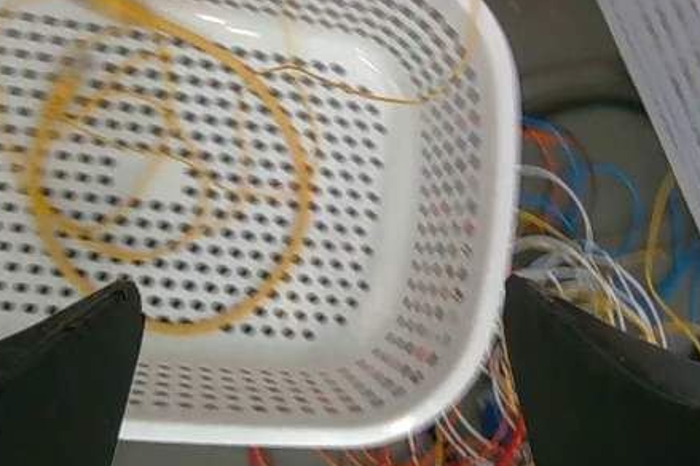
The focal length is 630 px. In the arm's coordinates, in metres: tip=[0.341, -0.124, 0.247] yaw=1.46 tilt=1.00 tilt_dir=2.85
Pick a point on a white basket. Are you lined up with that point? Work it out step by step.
White basket: at (472, 72)
Spot straight below the gripper: (226, 285)
Gap right in the picture ≈ 0.118 m
Gap up in the picture ≈ 0.110 m
Picture right, in the arm's axes = (cos(yaw), sin(yaw)) = (cos(1.46), sin(1.46)) = (0.111, 0.994)
Picture up, in the arm's axes = (-sin(yaw), cos(yaw)) = (-0.994, 0.111)
Move = gap right * picture right + gap up * picture up = 0.118 * (0.111, 0.994) + 0.110 * (-0.994, 0.111) = (-0.096, 0.130) m
New position = tip + move = (0.341, -0.124) + (-0.096, 0.130) = (0.245, 0.006) m
Length of the move = sqrt((-0.096)^2 + 0.130^2) = 0.162 m
Lined up (within 0.02 m)? 0.162 >= 0.02, so no
